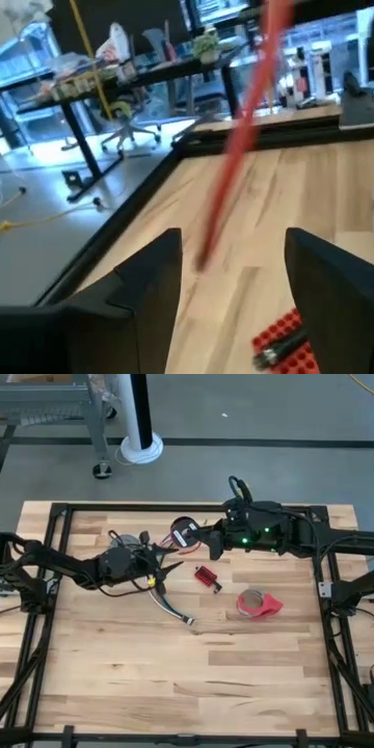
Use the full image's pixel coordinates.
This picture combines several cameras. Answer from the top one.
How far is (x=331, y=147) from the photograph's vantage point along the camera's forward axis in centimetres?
51.1

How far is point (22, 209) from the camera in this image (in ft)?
9.49

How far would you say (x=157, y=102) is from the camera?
335.5cm

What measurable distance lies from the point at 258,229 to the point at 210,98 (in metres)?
2.49

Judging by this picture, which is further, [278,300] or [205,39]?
[205,39]

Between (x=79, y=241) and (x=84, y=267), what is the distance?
1.82 meters

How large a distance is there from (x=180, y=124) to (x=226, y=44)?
139.0 cm

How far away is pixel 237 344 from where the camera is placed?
265 millimetres

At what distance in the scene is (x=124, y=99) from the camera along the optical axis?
319.4cm

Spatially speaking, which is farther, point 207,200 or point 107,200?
point 107,200

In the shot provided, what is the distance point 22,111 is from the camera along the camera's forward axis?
2504 mm

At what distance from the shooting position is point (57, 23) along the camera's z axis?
11.287 feet

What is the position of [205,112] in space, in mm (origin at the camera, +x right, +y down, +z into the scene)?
(155, -626, 2847)

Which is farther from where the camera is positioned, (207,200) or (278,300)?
(207,200)

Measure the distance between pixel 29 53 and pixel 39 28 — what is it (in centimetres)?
33.4

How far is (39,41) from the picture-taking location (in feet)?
11.90

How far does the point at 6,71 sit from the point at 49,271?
3074 millimetres

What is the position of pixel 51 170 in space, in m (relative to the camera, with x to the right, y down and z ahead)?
(-1.449, -0.182, 3.642)

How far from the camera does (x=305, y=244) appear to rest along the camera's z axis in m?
0.09

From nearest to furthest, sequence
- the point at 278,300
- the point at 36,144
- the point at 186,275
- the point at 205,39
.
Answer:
the point at 278,300, the point at 186,275, the point at 205,39, the point at 36,144

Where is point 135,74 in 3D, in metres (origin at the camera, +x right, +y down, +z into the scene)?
(-0.317, -0.698, 2.098)

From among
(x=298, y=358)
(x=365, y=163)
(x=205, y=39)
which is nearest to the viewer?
(x=298, y=358)

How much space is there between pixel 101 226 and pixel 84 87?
1.88 m
